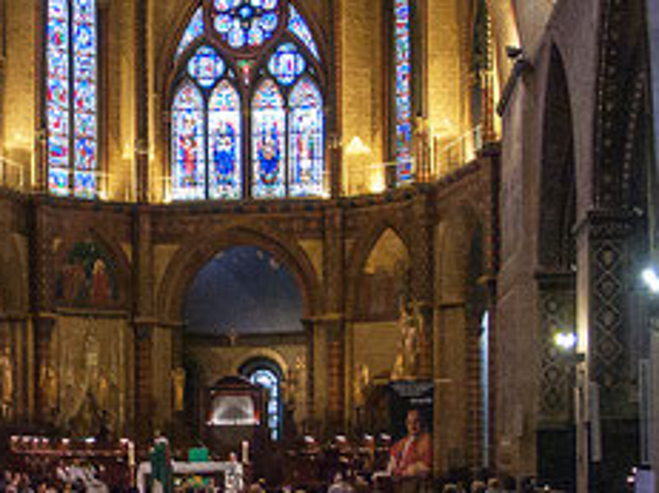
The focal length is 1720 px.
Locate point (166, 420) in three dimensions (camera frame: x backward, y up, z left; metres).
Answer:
(-41.03, -4.17, 3.88)

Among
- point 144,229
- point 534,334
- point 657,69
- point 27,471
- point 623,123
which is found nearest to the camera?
point 657,69

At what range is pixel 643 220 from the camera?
2013 cm

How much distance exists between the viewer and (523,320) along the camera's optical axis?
26.2m

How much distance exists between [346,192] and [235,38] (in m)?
4.93

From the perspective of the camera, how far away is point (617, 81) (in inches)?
750

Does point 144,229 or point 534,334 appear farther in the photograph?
point 144,229

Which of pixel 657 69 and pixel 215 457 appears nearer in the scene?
pixel 657 69

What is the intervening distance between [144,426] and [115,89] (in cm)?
806

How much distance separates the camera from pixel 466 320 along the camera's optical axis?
36.5m

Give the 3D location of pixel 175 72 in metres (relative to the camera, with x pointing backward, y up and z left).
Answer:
(-42.14, 4.28, 3.78)

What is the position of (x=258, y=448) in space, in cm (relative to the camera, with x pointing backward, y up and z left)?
(-3799, -447, 157)

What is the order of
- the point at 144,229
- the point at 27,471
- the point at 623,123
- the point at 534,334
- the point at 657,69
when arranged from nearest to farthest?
1. the point at 657,69
2. the point at 623,123
3. the point at 534,334
4. the point at 27,471
5. the point at 144,229

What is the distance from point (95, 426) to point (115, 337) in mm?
2262

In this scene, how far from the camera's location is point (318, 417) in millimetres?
40598

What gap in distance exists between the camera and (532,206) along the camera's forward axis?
25.4 meters

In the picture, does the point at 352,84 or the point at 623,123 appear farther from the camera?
the point at 352,84

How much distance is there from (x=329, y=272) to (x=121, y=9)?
8.02 metres

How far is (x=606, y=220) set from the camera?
20034 millimetres

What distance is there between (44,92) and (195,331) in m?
7.72

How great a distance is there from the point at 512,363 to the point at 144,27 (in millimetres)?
17119

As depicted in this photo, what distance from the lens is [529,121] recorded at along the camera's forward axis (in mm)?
26057

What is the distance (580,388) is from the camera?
2211 cm
